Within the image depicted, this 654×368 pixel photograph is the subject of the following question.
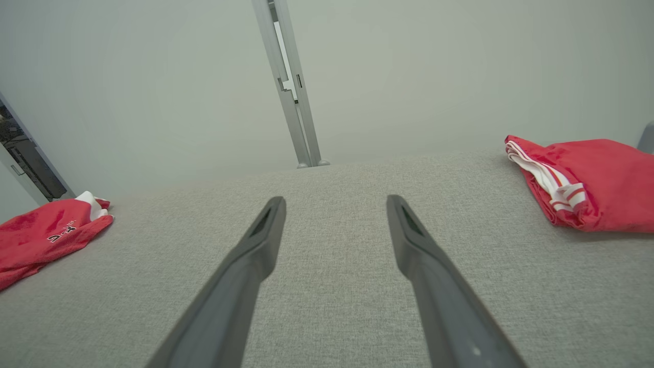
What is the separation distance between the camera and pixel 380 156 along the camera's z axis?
777 millimetres

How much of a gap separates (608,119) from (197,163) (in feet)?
4.033

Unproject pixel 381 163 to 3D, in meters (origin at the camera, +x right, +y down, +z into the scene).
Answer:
(0.095, -0.035, 0.439)

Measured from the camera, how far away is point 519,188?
302 mm

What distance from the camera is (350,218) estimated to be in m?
0.308

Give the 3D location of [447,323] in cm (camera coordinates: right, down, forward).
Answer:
(3.0, 3.5, 6.2)

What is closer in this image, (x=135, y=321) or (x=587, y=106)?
(x=135, y=321)

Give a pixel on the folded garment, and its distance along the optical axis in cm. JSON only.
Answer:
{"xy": [592, 179], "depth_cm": 25.5}

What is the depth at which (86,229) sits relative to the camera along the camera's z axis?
1.254 ft

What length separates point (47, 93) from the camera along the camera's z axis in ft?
2.630

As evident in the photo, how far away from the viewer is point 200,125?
798 millimetres

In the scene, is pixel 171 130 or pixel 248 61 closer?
pixel 248 61

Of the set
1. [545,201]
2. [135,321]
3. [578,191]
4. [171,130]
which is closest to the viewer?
[578,191]

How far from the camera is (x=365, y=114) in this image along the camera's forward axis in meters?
0.721

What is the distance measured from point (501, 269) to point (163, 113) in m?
0.936

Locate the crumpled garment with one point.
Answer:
(45, 232)

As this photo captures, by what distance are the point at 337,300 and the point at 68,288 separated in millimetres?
349

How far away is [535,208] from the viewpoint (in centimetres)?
26.9

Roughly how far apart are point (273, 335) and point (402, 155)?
657 mm
